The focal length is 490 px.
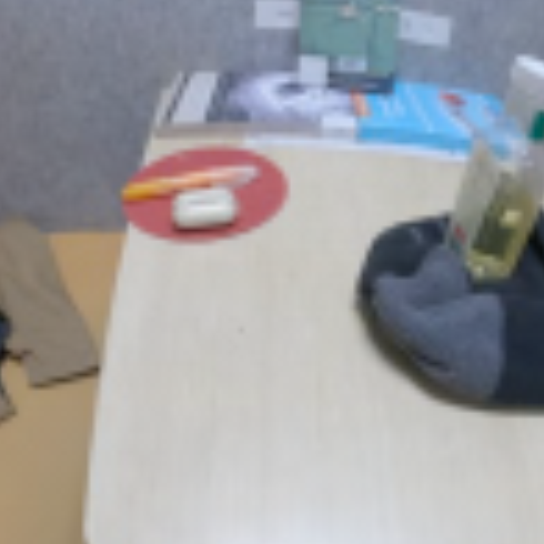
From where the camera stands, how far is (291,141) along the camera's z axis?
596 millimetres

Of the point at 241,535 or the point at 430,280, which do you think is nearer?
the point at 241,535

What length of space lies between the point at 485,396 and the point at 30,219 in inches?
36.32

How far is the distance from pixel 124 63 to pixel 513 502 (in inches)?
30.39

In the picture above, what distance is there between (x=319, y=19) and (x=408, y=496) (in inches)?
24.09

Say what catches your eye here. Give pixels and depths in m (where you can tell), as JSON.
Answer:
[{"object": "pale oval table", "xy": [308, 408], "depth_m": 0.331}, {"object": "clear bottle", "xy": [502, 197]}, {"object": "soft black-and-grey hat", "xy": [507, 319], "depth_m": 0.327}]

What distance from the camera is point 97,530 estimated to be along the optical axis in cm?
26.2

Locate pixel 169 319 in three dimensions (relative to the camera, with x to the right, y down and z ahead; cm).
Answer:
(-8.4, 3.7, 38.9)

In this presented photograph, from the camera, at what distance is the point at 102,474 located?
0.291 meters

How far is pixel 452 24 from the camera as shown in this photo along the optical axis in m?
0.642

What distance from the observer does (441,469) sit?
296 millimetres

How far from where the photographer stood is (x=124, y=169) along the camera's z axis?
85.4cm

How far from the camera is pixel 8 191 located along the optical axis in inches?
34.49

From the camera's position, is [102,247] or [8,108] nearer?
[8,108]

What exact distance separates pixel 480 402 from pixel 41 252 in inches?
28.83

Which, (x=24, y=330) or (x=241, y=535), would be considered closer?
(x=241, y=535)

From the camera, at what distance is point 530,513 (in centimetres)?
26.9

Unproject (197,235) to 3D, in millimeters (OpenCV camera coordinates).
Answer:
(-71, -36, 463)
